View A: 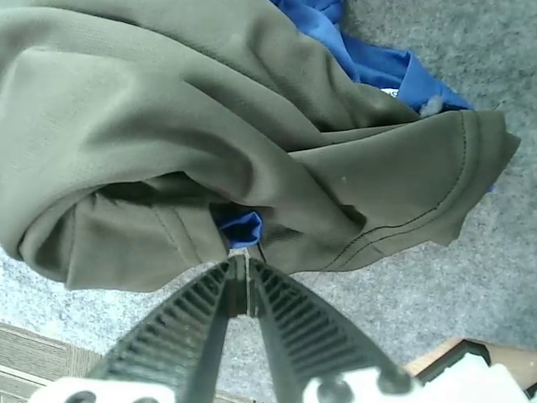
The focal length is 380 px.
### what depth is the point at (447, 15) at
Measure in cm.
Roughly 19.5 centimeters.

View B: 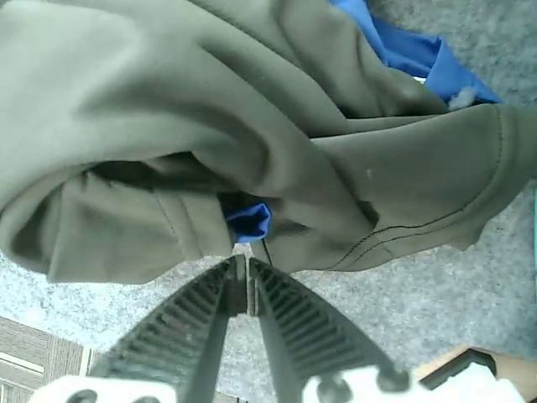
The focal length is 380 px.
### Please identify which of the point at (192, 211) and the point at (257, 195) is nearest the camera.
the point at (192, 211)

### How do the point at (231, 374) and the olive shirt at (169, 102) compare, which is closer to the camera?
The olive shirt at (169, 102).

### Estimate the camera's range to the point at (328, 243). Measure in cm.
That's 19.8 centimeters.

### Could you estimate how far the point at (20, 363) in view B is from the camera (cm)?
The camera is 120.1 centimeters from the point at (20, 363) in view B.

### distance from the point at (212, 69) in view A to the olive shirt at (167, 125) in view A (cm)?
Roughly 3.2 centimeters in a straight line.

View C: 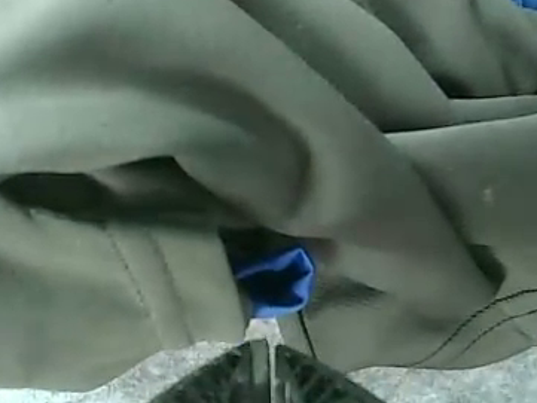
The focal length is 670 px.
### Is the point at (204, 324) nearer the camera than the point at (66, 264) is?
Nope

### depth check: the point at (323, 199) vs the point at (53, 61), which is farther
That would be the point at (323, 199).

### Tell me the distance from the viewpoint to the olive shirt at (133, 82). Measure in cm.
Estimated at 10.5 centimeters.

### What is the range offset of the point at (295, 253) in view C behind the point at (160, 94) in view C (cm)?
By about 5.4 centimeters.

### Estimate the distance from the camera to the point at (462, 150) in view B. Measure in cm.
14.6 centimeters or so.

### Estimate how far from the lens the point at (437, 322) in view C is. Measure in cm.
Around 19.7 centimeters.

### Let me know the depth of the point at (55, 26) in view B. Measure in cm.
10.8 centimeters or so.

